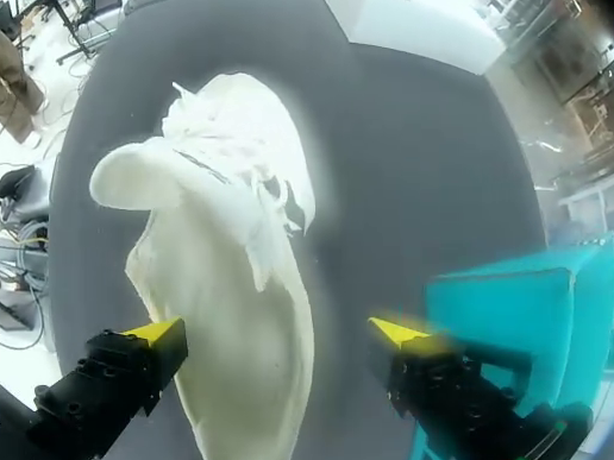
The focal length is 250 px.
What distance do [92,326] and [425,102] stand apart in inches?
18.29

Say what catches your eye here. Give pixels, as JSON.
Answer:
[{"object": "tongue", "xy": [138, 181]}]

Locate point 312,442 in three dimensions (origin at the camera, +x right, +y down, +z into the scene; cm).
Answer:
(1.3, 20.6, 17.9)

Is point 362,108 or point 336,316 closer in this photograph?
point 336,316

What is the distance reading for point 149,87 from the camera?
0.721 feet

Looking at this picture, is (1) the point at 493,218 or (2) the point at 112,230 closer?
(2) the point at 112,230

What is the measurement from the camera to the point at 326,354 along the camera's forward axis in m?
0.199

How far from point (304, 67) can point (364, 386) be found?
34.9 cm

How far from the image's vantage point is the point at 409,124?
10.31 inches

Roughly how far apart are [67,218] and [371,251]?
318mm

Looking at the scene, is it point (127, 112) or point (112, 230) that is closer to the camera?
point (112, 230)

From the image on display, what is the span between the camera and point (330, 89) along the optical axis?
0.828 feet

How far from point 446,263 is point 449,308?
0.062 m

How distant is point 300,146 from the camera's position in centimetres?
23.1

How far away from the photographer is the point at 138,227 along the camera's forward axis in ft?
0.628

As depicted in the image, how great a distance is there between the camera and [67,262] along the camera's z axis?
6.66 inches

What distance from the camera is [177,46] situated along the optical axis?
238 mm

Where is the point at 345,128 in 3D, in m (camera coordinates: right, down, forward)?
(0.042, -0.104, 0.244)
